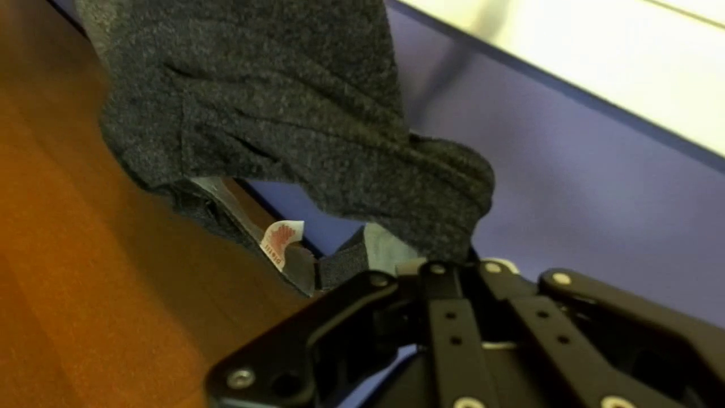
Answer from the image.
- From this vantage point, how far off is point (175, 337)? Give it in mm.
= 385
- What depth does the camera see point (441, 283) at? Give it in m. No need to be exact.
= 0.12
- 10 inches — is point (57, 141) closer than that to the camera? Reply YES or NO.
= NO
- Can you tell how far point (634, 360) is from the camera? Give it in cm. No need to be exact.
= 10
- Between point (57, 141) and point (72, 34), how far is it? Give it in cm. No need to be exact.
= 39
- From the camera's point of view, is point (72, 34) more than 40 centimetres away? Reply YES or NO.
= YES
